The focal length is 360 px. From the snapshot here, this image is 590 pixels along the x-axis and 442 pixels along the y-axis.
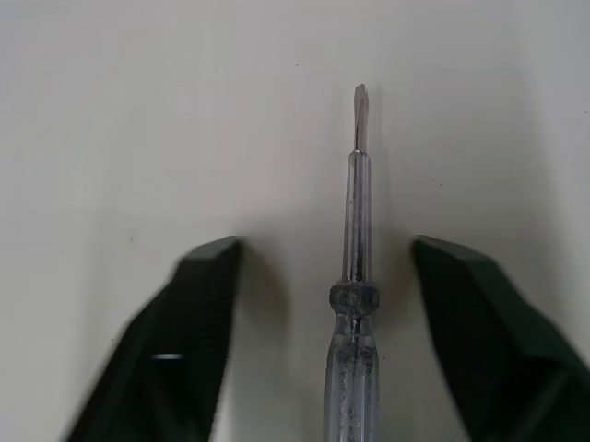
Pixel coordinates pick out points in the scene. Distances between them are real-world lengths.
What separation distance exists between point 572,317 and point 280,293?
7.6cm

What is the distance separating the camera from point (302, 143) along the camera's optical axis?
10.7cm

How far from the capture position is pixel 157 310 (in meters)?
0.071

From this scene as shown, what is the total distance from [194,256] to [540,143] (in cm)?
10.4

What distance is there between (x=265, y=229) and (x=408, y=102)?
0.058 meters

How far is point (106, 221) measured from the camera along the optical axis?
0.342 ft

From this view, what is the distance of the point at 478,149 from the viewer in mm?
106

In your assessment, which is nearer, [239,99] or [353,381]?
[353,381]

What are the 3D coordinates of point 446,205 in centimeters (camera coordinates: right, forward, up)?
(4.2, 10.1, 0.4)

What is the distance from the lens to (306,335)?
9.3 centimetres

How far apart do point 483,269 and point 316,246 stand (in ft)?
0.136

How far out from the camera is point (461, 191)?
0.336ft

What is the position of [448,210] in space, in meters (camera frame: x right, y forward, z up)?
(0.042, 0.101, 0.003)

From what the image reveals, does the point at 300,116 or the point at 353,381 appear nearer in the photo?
the point at 353,381

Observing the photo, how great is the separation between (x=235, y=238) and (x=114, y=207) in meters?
0.038

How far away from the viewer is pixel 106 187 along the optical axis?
0.350 feet

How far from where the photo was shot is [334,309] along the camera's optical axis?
9.4 centimetres

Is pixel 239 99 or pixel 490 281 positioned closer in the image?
pixel 490 281

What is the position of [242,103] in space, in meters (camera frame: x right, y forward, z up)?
(-0.016, 0.111, 0.036)

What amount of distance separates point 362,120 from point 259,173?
3.5 centimetres

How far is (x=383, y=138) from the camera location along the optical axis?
107 mm
